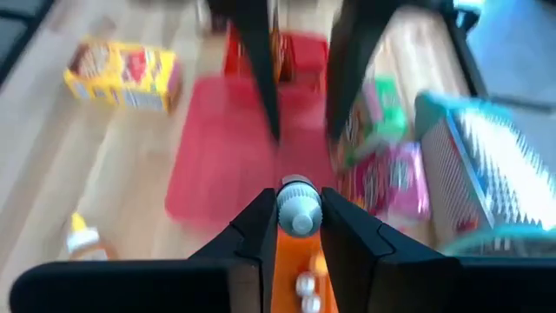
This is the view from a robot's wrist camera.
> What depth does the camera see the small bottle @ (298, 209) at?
Somewhere near 8.8 cm.
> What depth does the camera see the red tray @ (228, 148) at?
Somewhere near 38.3 cm.
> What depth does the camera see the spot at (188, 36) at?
Somewhere near 46.4 cm.
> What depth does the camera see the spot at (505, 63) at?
Somewhere near 197.2 cm.
